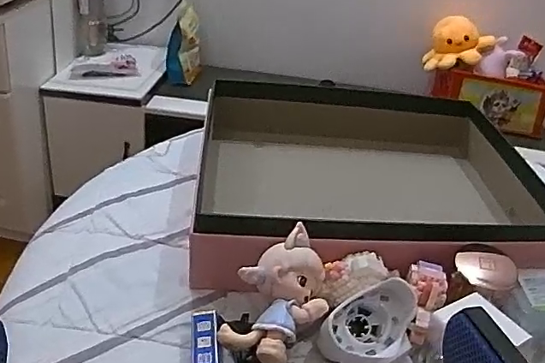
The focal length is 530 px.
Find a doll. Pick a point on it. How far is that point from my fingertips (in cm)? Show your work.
Where the fingertips would meet: at (219, 297), depth ≈ 13.1 cm
Doll: at (287, 274), depth ≈ 29.3 cm
Ahead = object depth - fingertip depth = 29.3 - 13.1 = 16.2 cm
Right of the fingertips ≈ 3.8 cm
Down from the fingertips ≈ 3.0 cm
Distance = sqrt(ahead^2 + right^2 + down^2) = sqrt(16.2^2 + 3.8^2 + 3.0^2) = 16.9 cm
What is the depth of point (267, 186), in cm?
45.5
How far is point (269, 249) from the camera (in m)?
0.310
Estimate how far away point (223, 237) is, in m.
0.326
